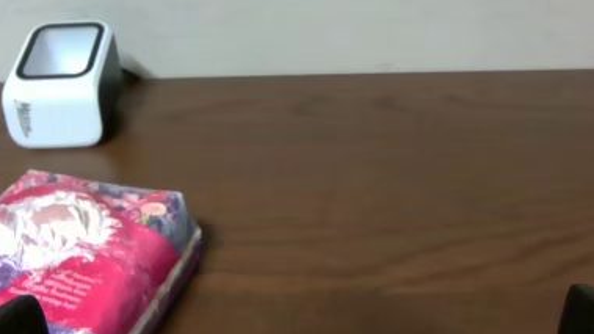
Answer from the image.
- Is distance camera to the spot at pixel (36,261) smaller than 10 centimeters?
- no
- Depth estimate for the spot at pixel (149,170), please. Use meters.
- ~0.444 meters
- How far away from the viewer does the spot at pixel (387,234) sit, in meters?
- ~0.366 meters
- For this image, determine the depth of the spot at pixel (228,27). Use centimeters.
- ~57.9 centimeters
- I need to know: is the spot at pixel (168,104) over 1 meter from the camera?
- no
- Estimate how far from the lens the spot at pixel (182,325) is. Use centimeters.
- ~30.3 centimeters
